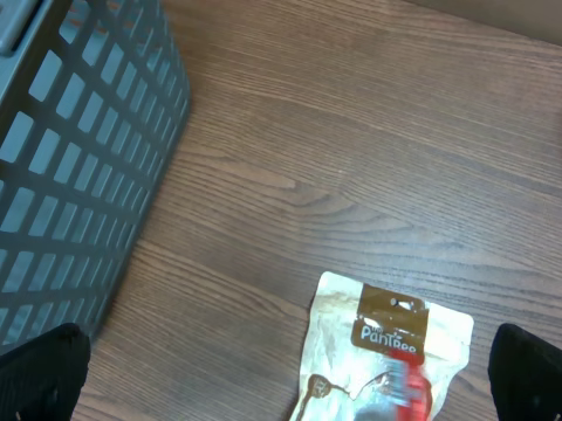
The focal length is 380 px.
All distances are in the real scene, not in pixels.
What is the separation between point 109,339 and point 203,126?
0.255 metres

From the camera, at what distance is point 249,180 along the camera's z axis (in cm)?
42.4

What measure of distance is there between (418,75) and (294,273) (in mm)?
265

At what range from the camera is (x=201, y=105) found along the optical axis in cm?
44.6

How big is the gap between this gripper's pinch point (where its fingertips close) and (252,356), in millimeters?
317

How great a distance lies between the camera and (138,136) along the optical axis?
0.321 metres

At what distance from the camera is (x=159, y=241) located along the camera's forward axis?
41.9 cm

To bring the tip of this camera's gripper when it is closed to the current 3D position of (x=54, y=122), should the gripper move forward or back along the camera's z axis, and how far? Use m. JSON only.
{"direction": "forward", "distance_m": 0.119}

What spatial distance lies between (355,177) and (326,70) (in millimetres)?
133

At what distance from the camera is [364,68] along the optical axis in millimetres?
439

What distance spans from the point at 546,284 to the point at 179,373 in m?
0.385

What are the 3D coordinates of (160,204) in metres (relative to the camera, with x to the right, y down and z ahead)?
(-0.135, -0.007, 0.427)

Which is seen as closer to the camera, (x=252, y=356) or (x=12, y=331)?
(x=12, y=331)

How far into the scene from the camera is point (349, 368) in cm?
36.0

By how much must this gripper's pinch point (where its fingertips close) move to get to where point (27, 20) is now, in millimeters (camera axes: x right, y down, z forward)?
(-108, -115, 66)

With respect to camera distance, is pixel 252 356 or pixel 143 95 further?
pixel 252 356

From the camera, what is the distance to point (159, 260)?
0.415 metres

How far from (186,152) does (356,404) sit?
317mm

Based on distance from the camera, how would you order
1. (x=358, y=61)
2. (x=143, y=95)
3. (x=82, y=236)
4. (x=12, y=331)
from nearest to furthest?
(x=12, y=331), (x=82, y=236), (x=143, y=95), (x=358, y=61)

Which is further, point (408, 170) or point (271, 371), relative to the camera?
point (408, 170)

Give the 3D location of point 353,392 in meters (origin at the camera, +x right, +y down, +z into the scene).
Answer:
(0.068, 0.172, 0.358)

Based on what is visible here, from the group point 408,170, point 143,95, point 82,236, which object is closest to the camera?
point 82,236

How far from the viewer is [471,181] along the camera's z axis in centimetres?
40.5

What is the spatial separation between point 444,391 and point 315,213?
0.215 metres

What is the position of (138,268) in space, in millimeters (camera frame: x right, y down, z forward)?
(-156, 63, 415)

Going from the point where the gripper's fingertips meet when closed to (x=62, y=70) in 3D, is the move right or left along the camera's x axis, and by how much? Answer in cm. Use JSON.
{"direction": "left", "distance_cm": 11.9}

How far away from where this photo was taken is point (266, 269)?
404 millimetres
